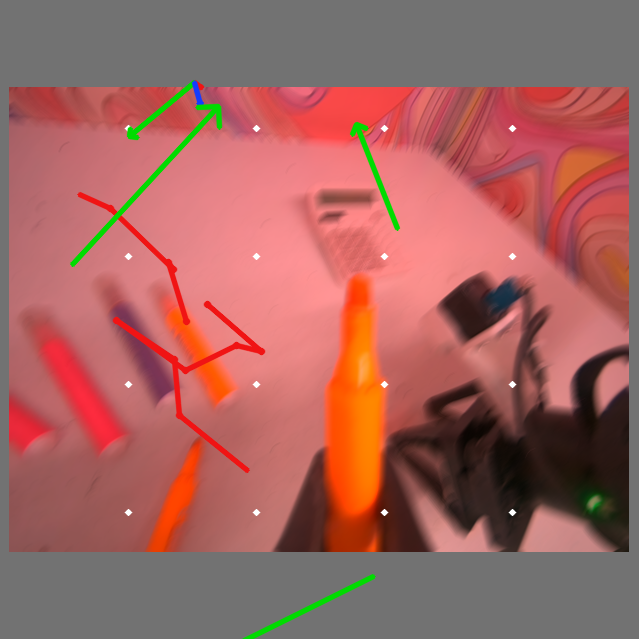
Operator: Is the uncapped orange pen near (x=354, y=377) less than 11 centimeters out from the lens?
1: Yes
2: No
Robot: 1
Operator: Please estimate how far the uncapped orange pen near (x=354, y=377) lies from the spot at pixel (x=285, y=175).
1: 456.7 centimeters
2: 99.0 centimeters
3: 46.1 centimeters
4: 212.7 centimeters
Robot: 3
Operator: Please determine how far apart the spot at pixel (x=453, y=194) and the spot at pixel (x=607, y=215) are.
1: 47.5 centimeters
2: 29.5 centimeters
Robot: 2
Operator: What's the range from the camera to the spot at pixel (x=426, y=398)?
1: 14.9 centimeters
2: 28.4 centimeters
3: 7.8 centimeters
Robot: 2
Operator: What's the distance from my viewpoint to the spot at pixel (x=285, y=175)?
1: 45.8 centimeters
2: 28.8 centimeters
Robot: 1
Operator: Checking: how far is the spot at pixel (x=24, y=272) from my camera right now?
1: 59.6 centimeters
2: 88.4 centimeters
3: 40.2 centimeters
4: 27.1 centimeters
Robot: 4
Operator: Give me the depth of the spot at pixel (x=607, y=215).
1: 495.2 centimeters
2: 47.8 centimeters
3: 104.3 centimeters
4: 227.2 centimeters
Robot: 2
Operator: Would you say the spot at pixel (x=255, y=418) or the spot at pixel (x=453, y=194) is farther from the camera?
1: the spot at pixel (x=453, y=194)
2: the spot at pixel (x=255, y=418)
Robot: 1
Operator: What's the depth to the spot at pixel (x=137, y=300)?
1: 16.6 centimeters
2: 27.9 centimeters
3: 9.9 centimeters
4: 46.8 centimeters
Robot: 2
